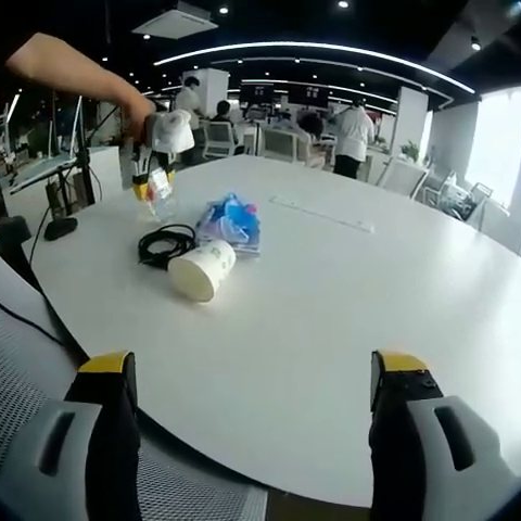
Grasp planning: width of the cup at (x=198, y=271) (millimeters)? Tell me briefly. The cup at (x=198, y=271) has a width of 67 millimeters.
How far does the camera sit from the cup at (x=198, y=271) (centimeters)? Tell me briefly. Seen from the camera, the cup at (x=198, y=271) lies at a depth of 28.5 centimeters.
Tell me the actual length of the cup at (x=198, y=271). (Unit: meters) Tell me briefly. From one end to the other, the cup at (x=198, y=271) is roughly 0.097 meters.
